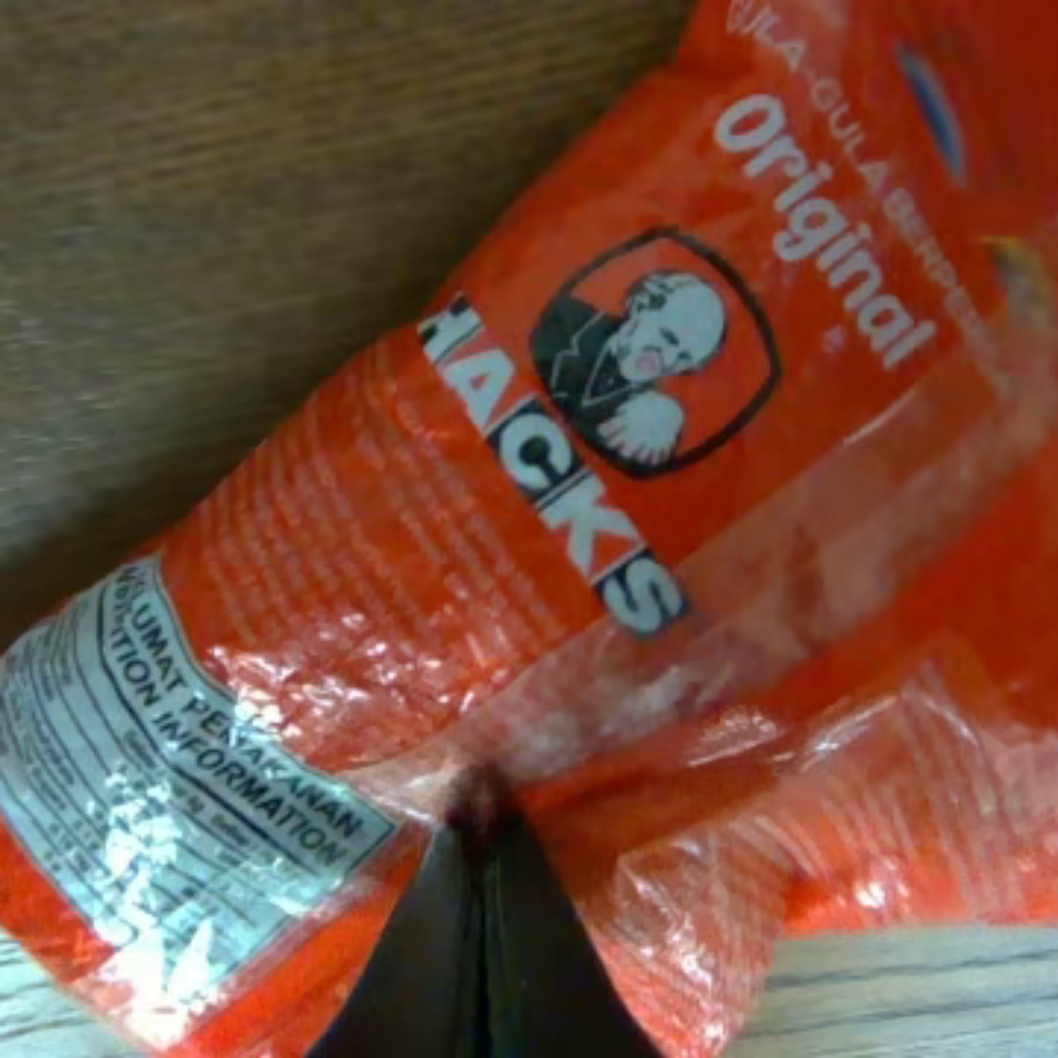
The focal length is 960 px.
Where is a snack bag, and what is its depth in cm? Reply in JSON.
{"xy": [780, 539], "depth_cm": 9.0}
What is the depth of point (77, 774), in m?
0.10
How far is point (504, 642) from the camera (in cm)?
9.1
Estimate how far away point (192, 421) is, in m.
0.12
